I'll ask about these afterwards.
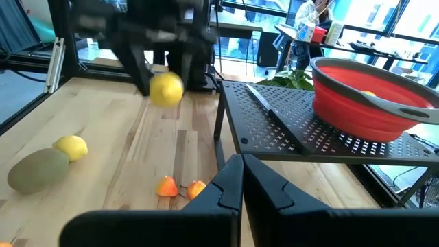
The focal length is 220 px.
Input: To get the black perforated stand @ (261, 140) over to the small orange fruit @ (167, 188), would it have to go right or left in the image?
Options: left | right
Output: left
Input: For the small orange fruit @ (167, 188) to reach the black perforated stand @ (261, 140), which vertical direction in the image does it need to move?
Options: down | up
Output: up
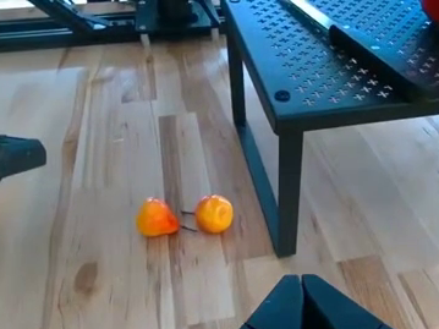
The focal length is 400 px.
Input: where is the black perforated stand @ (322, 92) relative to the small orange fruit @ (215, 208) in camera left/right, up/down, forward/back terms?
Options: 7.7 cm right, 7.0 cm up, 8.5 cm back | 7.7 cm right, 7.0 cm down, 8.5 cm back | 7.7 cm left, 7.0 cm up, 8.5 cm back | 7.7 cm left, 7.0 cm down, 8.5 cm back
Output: 7.7 cm right, 7.0 cm up, 8.5 cm back
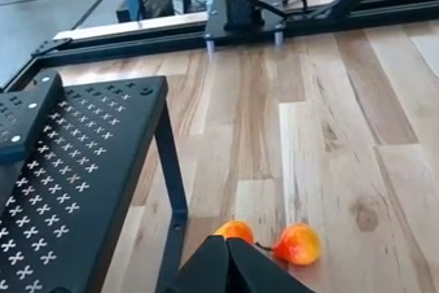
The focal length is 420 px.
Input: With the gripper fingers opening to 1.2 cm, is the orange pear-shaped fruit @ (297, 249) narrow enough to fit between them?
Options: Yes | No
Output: No
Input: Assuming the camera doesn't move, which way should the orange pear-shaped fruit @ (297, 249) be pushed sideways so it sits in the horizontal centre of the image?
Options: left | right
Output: left
